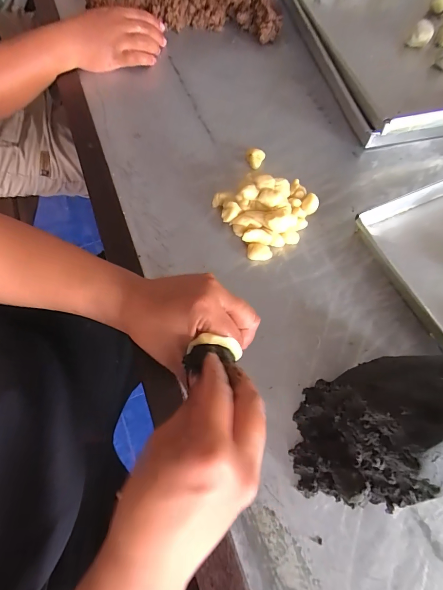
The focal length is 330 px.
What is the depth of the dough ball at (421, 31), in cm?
52.2
